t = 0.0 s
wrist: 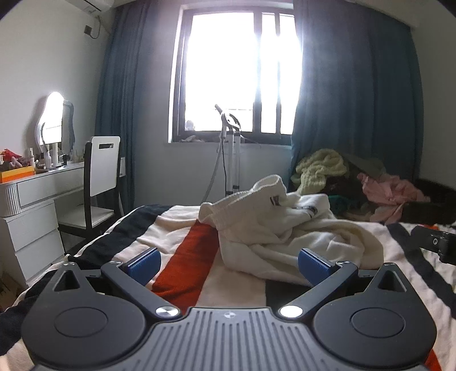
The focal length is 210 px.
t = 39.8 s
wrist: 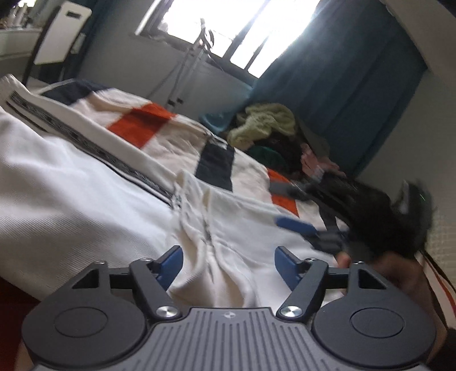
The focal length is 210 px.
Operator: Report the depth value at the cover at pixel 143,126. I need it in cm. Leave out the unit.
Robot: 42
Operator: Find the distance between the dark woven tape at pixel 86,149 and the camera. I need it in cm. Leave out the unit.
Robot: 23
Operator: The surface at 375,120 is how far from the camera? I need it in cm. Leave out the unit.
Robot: 167
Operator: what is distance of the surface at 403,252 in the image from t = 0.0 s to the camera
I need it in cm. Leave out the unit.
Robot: 44
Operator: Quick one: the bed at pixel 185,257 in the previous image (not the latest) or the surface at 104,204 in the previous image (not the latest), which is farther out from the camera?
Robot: surface at 104,204 in the previous image (not the latest)
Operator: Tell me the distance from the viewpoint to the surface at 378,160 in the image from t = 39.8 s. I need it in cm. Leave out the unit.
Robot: 180
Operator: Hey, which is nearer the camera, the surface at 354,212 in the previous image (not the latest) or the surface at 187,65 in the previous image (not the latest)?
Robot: surface at 354,212 in the previous image (not the latest)
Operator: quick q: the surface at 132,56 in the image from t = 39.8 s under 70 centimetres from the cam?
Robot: No.
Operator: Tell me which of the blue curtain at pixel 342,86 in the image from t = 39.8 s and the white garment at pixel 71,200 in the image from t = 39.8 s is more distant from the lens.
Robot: blue curtain
